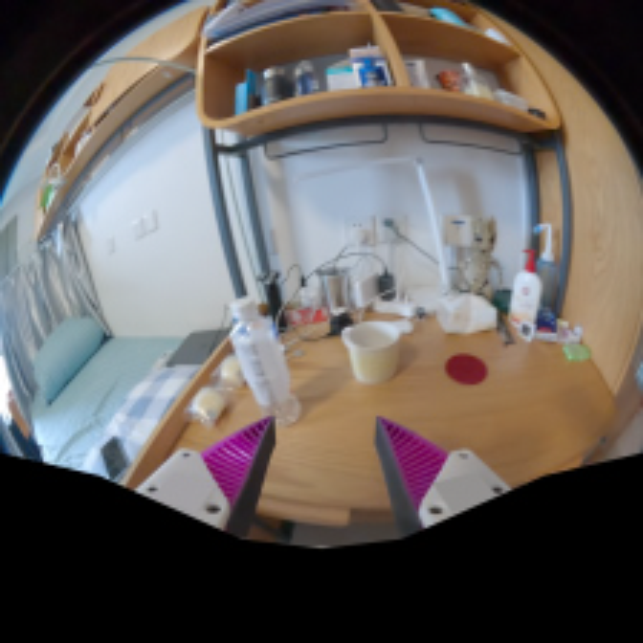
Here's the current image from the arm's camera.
Query: Is the width of the cream cup larger than 20 centimeters? Write 1 for yes and 0 for no.
Result: 0
Query: Considering only the image's vertical axis, to reach the dark red coaster at [466, 368], which way does the red cap at [529, 265] need to move?
Result: down
Query: Can you tell me if the cream cup is right or left of the red cap at [529, 265] in this shot?
Result: left
Query: which way must the dark red coaster at [466, 368] travel sideways to end up centred in the photo?
Result: left
